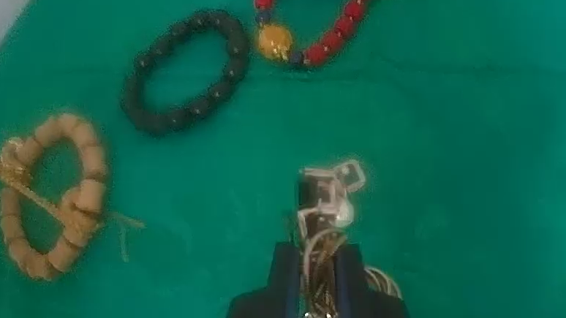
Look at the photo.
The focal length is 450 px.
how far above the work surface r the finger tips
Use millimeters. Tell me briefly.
I'd estimate 48 millimetres.
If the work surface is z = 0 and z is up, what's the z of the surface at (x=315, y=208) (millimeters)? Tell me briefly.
Its height is 51 millimetres.
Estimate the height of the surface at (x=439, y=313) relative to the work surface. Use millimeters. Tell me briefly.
Its height is 0 millimetres.
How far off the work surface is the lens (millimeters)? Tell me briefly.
The camera is at 177 millimetres.
